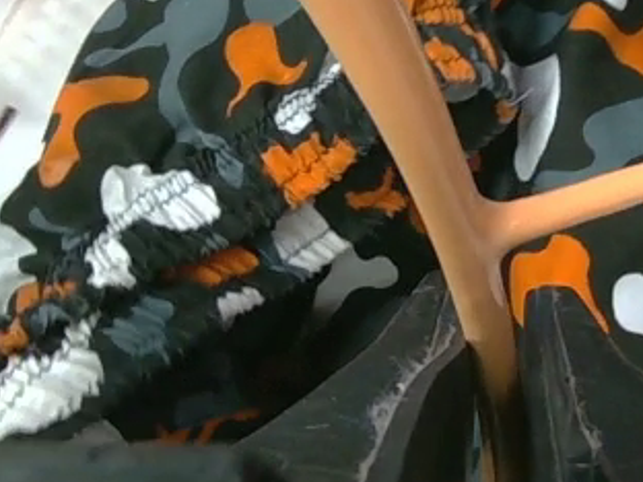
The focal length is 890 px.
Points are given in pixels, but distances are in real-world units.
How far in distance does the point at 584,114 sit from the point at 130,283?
0.388ft

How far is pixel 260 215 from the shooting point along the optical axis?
7.01 inches

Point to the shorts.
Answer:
(268,118)

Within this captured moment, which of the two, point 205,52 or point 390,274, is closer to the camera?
point 205,52

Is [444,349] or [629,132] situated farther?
[629,132]

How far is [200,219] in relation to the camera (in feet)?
0.593

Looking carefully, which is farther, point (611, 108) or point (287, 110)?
point (611, 108)

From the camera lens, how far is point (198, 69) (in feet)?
0.666

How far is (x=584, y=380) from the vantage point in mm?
96

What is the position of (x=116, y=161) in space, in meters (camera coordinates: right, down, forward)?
(-0.042, -0.017, 0.201)

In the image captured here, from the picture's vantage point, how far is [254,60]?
19.8cm

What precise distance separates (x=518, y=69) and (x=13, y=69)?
0.820ft

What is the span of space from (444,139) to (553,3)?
0.169 metres

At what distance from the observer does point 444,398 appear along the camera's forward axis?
3.81 inches

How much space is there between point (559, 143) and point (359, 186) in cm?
6.7

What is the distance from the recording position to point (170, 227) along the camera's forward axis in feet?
0.602

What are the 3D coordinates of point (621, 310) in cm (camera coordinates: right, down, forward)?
(7.0, 1.6, 20.0)

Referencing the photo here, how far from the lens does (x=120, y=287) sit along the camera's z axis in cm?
18.9
